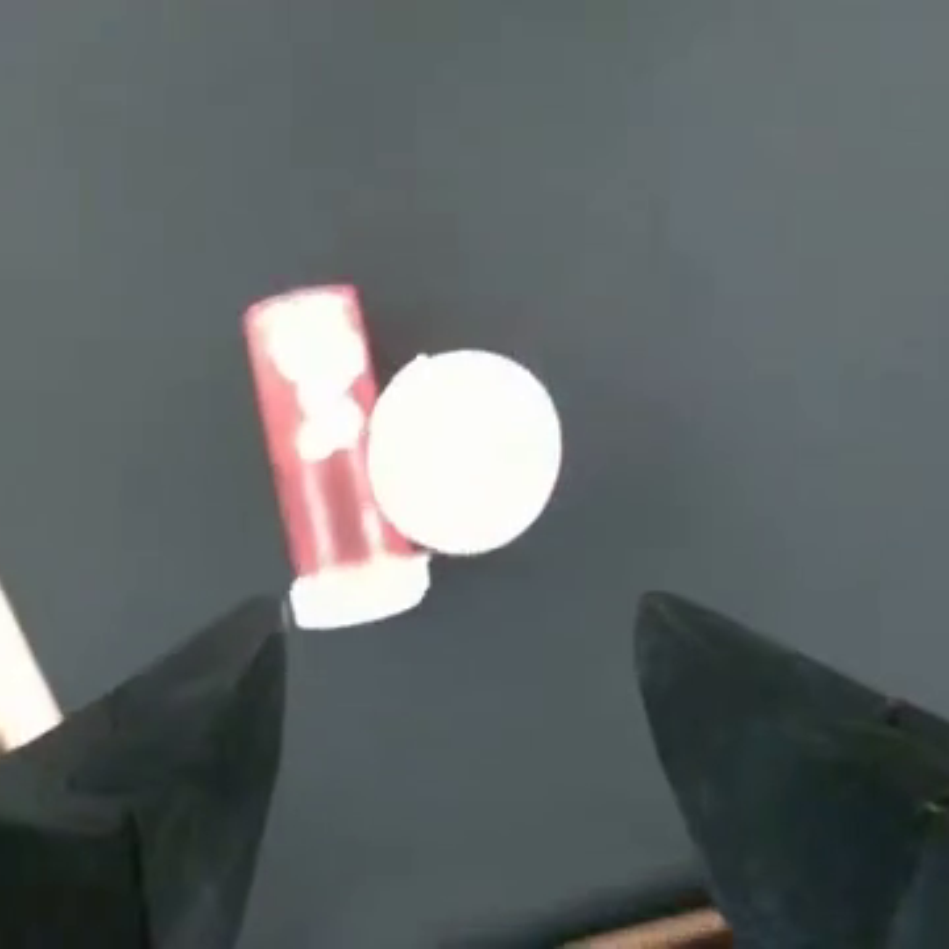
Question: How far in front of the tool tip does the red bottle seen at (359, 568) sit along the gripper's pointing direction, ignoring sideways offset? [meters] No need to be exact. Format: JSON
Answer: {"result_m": 0.05}

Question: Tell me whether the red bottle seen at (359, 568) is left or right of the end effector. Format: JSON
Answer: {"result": "left"}

